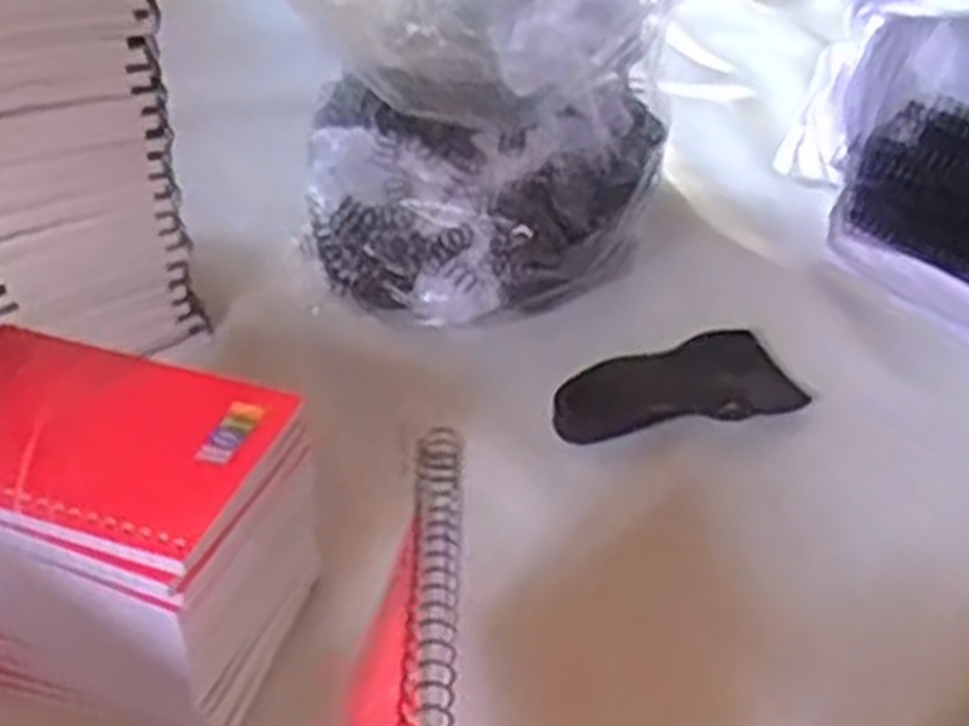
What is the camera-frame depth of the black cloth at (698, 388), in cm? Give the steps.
Edges: (552, 423), (800, 386)
Physical span across the view ~ 12.0 cm
Apparent span = sqrt((800 - 552)**2 + (423 - 386)**2) = 251 px
Focal length ~ 1130 px
Distance from the camera = focal length * physical span / apparent span = 1130 * 12.0 / 251 = 54.0 cm
